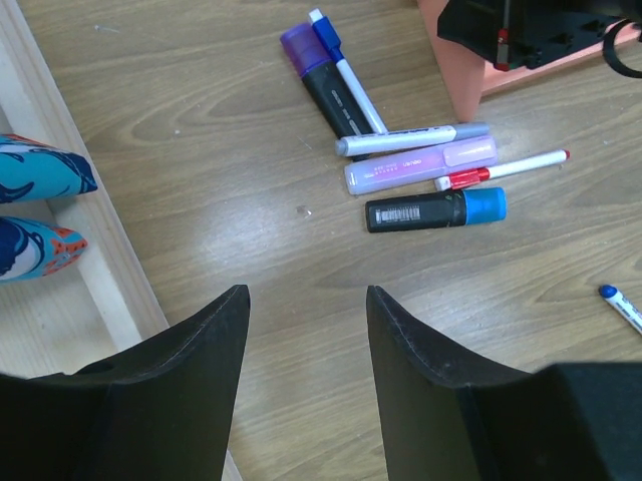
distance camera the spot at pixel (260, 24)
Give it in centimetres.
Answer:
approx. 29.6 centimetres
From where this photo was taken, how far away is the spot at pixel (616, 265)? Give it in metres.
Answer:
approx. 0.322 metres
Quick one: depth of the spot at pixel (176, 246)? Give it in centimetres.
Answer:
approx. 28.8 centimetres
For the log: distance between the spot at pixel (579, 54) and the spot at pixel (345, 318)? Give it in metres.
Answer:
approx. 0.274 metres
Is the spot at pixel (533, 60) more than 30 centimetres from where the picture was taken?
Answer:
no
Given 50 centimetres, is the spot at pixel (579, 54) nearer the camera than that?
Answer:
yes
